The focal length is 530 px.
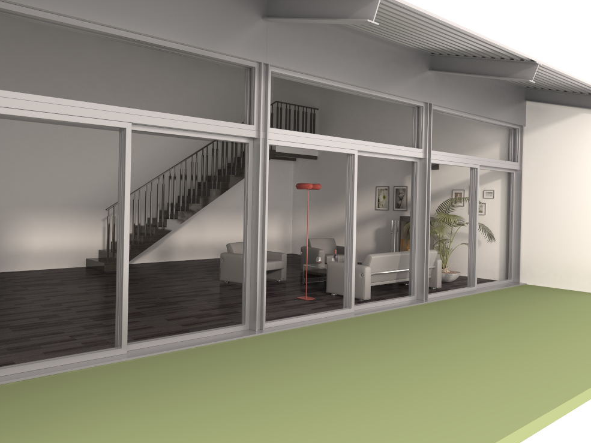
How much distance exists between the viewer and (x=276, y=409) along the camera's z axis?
3873mm

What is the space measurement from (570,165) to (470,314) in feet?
13.8

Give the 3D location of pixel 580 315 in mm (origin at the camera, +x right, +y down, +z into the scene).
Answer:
(3997, 1310, 7521)

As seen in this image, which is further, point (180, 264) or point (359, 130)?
point (359, 130)

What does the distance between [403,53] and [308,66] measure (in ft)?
6.45

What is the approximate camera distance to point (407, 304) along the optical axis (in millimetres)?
7931

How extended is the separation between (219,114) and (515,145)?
313 inches

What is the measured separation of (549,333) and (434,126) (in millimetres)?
6483

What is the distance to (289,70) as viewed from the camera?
20.7ft

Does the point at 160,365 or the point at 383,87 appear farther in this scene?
the point at 383,87

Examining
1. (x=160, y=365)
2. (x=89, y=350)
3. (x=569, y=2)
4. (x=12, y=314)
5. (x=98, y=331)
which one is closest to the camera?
(x=160, y=365)

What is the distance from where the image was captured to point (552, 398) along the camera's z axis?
4.23 metres

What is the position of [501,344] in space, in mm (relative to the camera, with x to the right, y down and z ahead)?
(2236, 1334, 5832)

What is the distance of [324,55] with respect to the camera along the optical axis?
6610mm

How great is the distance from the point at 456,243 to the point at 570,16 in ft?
16.0

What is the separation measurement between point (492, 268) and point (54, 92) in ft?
33.6

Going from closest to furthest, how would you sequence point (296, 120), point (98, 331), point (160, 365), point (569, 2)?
point (160, 365), point (98, 331), point (569, 2), point (296, 120)

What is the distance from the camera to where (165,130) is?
5.34 meters

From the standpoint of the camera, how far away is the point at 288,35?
619 cm

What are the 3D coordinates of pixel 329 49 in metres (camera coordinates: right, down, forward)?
(0.43, -2.18, 6.66)

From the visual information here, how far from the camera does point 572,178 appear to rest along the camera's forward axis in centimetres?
971

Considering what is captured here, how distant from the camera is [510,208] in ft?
34.2

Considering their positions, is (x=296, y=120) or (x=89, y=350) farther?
(x=296, y=120)
